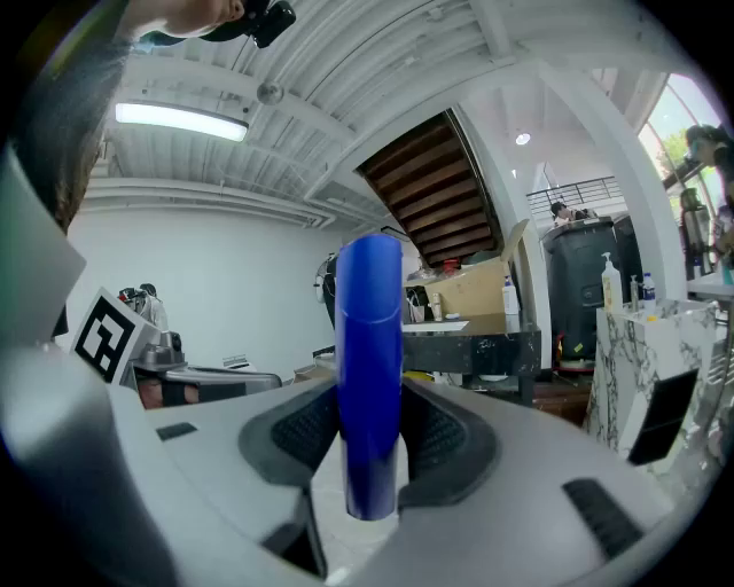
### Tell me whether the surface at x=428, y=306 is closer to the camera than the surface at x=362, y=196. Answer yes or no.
yes

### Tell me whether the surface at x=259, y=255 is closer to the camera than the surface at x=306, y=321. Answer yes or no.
yes

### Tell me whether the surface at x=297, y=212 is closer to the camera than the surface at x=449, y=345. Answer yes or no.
no

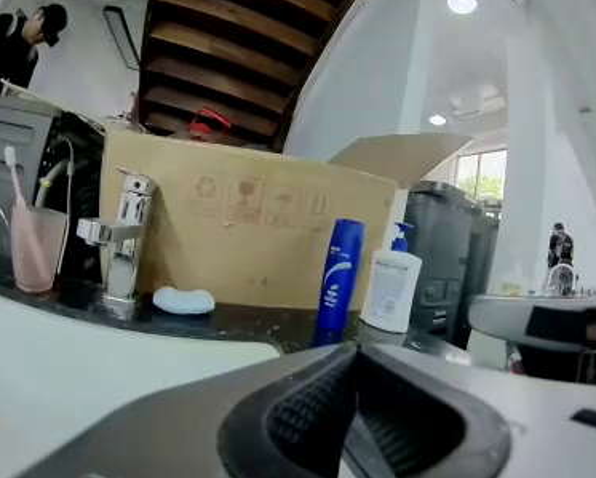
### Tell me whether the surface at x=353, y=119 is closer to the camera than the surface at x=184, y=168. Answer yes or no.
no

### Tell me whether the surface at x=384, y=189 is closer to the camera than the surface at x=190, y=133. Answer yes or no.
yes

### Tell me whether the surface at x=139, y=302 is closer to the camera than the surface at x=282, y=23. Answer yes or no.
yes

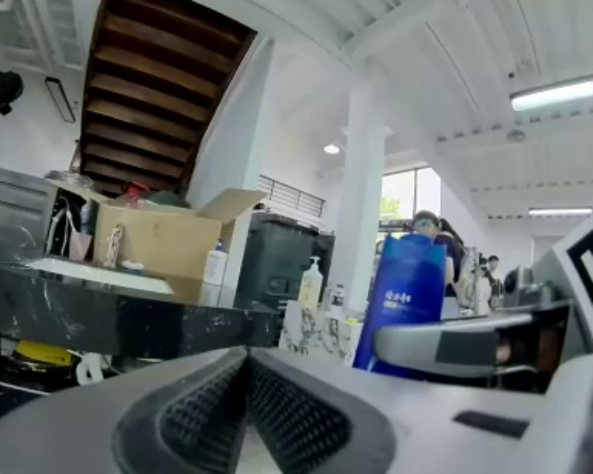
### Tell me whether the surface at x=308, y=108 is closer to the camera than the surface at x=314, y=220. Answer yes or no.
yes

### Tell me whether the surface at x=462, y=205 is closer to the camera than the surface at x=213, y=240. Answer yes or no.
no

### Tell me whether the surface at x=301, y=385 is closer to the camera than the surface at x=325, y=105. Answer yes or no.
yes

